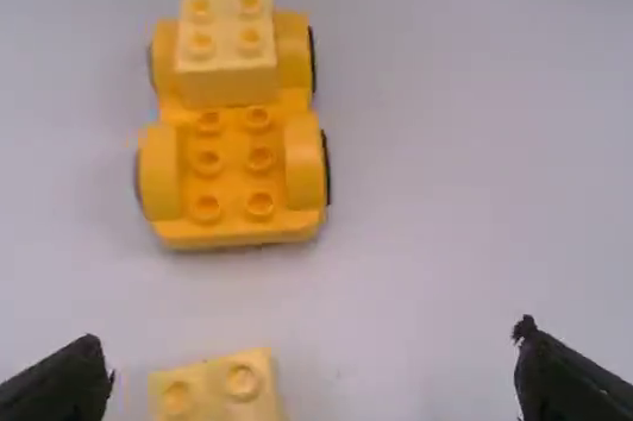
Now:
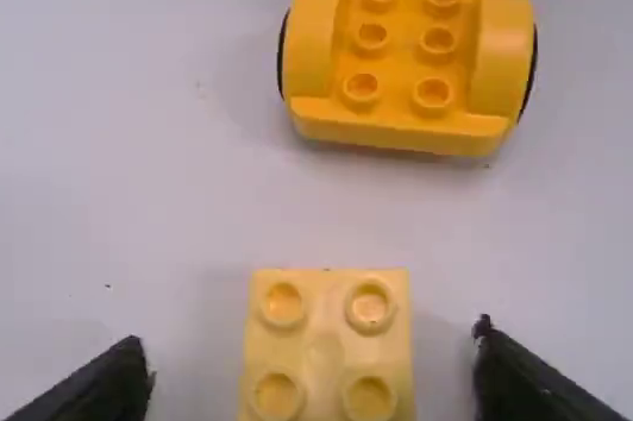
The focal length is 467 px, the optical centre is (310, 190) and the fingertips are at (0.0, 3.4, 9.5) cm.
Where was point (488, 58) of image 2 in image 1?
[292, 171]
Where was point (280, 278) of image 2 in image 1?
[171, 379]
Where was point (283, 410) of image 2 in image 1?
out of view
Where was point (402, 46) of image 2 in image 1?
[233, 164]
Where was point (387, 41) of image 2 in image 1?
[220, 163]
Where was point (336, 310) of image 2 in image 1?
[217, 391]
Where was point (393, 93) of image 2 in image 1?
[231, 206]
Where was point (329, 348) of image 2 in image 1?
out of view
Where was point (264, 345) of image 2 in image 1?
out of view
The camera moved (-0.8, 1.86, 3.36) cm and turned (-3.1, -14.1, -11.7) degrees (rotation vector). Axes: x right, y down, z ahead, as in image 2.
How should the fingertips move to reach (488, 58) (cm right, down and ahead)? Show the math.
In image 1: (292, 171)
Lens distortion: small
With the camera's turn undone = (292, 171) rotated by (3.1, 14.1, 11.7) degrees = (415, 154)
Parallax in y = 154 − 58 = 96 px
Pixels from centre = 154 − 190 = -36 px
Depth = (focal length × move down − pixels from centre × move ahead) / parallax = (467 × 1.86 − (-36) × 3.36) / 96 = (868.62 − (-120.96)) / 96 = 989.58 / 96 = 10.3 cm
Right of the camera = (x − centre x) × depth / focal length = (488 − 310) × 10.3 / 467 = 3.9 cm
Down from the camera = (y − centre y) × depth / focal length = (58 − 190) × 10.3 / 467 = -2.9 cm
From the fingertips = (right, down, depth) − fingertips = (3.9, -2.9, 10.3) − (0.0, 3.4, 9.5) = (3.9, -6.3, 0.8) cm
Between the fingers? no
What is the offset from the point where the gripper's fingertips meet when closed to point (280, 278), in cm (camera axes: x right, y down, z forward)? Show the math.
In image 1: (171, 379)
Lens distortion: small
With the camera's turn undone = (171, 379) rotated by (3.1, 14.1, 11.7) degrees = (260, 323)
Parallax in y = 323 − 278 = 45 px
Pixels from centre = 323 − 190 = 133 px
Depth = (focal length × move down − pixels from centre × move ahead) / parallax = (467 × 1.86 − 133 × 3.36) / 45 = (868.62 − 446.88) / 45 = 421.74 / 45 = 9.4 cm
Right of the camera = (x − centre x) × depth / focal length = (280 − 310) × 9.4 / 467 = -0.6 cm
Down from the camera = (y − centre y) × depth / focal length = (278 − 190) × 9.4 / 467 = 1.8 cm
From the fingertips = (right, down, depth) − fingertips = (-0.6, 1.8, 9.4) − (0.0, 3.4, 9.5) = (-0.6, -1.6, -0.1) cm
Between the fingers? maybe
